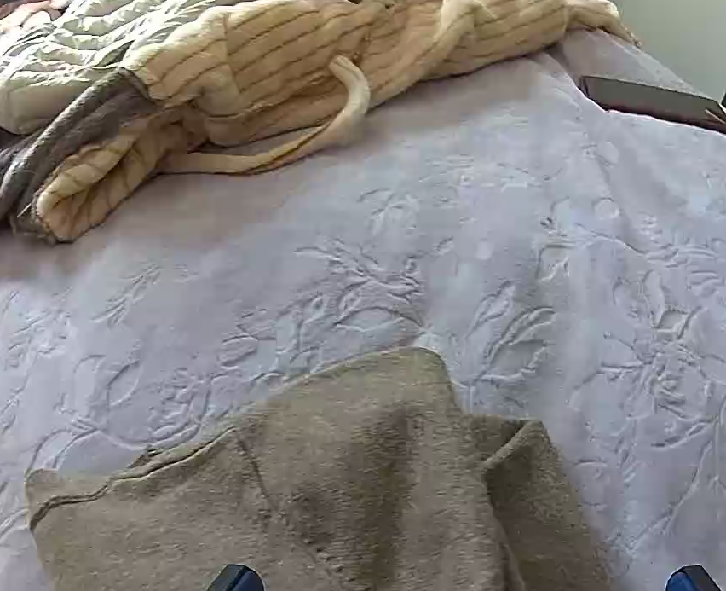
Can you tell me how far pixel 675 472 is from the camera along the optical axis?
22.0 centimetres

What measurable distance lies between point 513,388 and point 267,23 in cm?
36.3

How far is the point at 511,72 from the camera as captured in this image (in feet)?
1.674

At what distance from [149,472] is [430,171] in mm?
282

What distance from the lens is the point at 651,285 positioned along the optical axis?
29.7cm

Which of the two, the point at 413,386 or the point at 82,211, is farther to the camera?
the point at 82,211

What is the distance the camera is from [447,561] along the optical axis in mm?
171

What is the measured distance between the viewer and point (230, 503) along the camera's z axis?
21.9 centimetres

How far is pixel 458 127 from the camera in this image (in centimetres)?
44.0

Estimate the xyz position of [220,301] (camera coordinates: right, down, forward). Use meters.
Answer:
(-0.088, 0.001, 0.316)

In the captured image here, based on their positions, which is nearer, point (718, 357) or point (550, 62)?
point (718, 357)

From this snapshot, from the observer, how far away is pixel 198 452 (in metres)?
0.240

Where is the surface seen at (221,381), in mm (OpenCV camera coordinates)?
(-80, 45, 285)

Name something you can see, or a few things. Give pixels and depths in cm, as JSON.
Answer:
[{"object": "dark phone", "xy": [657, 101], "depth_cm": 45.9}, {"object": "brown knit sweater", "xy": [376, 524], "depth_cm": 19.5}, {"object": "lilac bedspread", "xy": [717, 319], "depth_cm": 27.4}]

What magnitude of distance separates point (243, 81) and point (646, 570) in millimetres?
445

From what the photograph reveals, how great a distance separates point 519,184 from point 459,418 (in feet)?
0.722

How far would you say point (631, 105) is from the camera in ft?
1.481

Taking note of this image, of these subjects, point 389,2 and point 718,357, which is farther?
point 389,2
